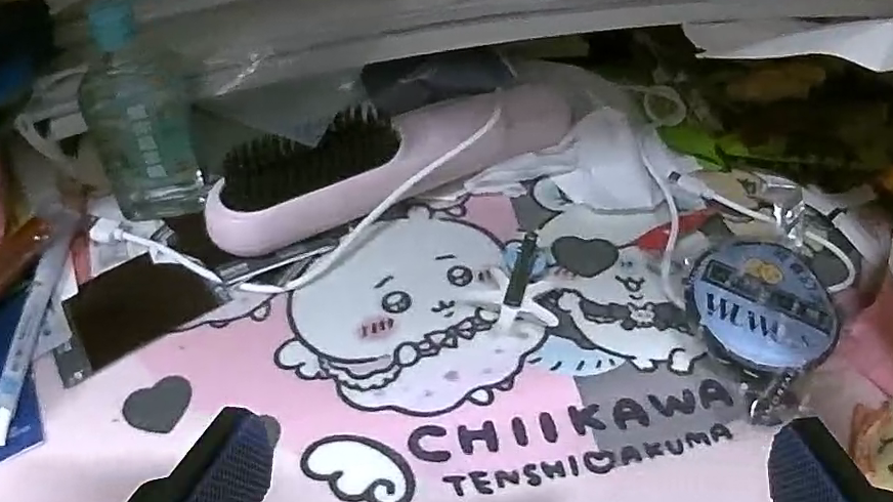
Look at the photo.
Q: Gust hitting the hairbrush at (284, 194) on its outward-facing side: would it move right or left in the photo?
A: Right
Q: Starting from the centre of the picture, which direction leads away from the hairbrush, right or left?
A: Right
